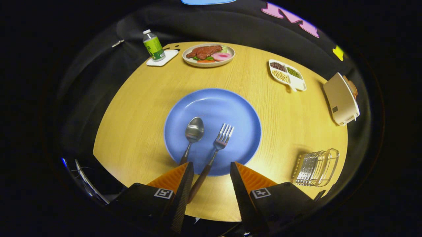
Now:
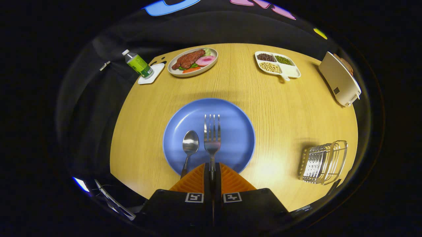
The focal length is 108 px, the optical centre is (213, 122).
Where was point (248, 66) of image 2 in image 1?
[260, 71]
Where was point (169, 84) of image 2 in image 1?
[180, 70]
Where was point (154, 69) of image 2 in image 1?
[167, 54]
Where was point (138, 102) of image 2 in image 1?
[142, 83]
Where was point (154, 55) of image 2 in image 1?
[168, 42]
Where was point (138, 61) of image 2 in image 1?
[155, 43]
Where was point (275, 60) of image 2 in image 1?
[286, 70]
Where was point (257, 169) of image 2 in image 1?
[257, 166]
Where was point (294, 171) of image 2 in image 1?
[289, 173]
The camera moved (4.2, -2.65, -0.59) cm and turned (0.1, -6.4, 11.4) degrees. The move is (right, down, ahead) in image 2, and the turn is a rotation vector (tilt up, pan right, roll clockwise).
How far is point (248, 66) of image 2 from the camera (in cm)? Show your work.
In image 1: (260, 71)
Lens distortion: too large to triangulate
Depth ≈ 31.1 cm
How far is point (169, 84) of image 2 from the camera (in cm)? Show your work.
In image 1: (180, 70)
Lens distortion: too large to triangulate
Depth ≈ 35.5 cm
